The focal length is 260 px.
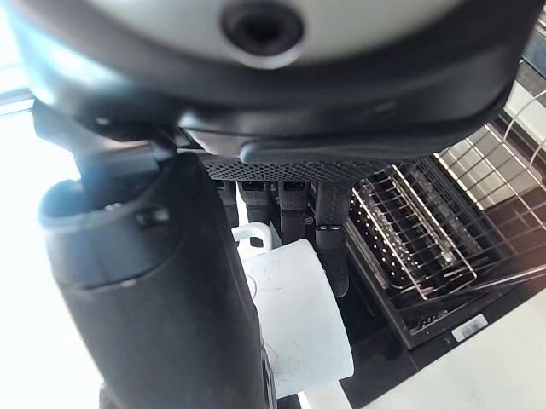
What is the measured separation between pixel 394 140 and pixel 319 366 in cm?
9.9

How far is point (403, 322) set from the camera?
0.333 metres

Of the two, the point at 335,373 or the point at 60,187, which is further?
the point at 335,373

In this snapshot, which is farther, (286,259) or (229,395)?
(286,259)

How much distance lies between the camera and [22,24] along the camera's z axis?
3.8 cm

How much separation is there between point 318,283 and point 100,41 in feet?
0.361

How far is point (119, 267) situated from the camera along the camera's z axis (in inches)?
1.77

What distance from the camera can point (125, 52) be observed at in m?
0.038

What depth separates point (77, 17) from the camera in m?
0.036

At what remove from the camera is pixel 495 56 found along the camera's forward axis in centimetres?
4.3

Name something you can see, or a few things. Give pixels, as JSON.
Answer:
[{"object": "white handle", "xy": [248, 234]}]

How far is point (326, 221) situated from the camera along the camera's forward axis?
0.452ft

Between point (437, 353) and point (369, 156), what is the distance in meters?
0.367

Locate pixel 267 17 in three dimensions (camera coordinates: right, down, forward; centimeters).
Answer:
(-0.1, -2.8, 3.7)

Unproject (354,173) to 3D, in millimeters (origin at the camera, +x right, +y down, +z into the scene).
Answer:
(27, -14, 86)

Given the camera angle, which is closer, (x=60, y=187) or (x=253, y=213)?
(x=60, y=187)

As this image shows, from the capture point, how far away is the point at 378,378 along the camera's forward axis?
0.299 meters
